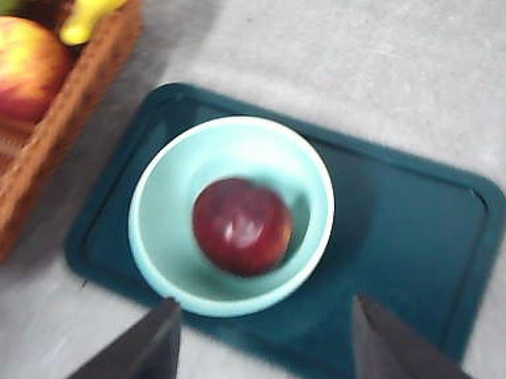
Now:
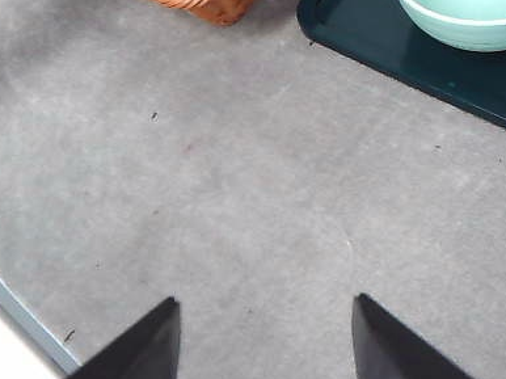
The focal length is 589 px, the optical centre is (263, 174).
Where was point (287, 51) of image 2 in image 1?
[60, 296]
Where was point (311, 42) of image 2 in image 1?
[84, 283]
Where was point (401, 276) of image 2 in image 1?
out of view
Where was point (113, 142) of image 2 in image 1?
out of view
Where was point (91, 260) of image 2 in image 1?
out of view
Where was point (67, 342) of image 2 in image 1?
out of view
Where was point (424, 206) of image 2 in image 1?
out of view
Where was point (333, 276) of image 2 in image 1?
out of view
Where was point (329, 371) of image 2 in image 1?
out of view
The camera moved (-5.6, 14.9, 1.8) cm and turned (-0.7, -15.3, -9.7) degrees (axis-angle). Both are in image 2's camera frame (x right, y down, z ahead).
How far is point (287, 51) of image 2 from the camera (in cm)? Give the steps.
Same point in image 1: (60, 296)
Lens distortion: small
Without the rotation = (60, 296) rotated by (0.7, 15.3, 9.7) degrees = (209, 261)
Parallax in y = 261 - 51 = 210 px
Pixels from centre = 261 - 174 = 87 px
Depth = (focal length * move down - pixels from centre * move ahead) / parallax = (589 * 14.9 - 87 * 1.8) / 210 = (8776.1 - 156.6) / 210 = 8619.5 / 210 = 41.0 cm
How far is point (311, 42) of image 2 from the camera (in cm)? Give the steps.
Same point in image 1: (84, 283)
Lens distortion: small
Without the rotation = (84, 283) rotated by (0.7, 15.3, 9.7) degrees = (232, 253)
Parallax in y = 253 - 42 = 211 px
Pixels from centre = 253 - 174 = 79 px
Depth = (focal length * move down - pixels from centre * move ahead) / parallax = (589 * 14.9 - 79 * 1.8) / 211 = (8776.1 - 142.2) / 211 = 8633.9 / 211 = 40.9 cm
